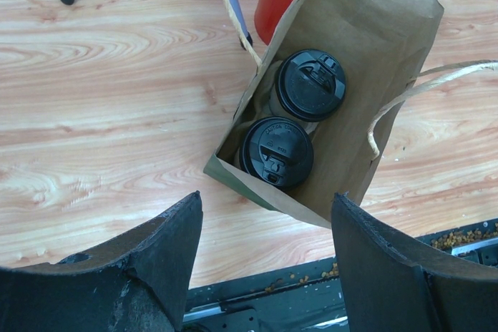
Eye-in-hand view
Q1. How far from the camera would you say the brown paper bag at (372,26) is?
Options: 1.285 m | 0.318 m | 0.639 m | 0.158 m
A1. 0.318 m

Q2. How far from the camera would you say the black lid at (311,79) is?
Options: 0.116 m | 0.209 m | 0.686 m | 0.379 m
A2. 0.379 m

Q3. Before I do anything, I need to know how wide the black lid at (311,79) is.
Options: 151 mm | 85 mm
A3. 85 mm

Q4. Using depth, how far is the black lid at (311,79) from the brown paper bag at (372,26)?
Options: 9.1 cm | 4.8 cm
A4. 9.1 cm

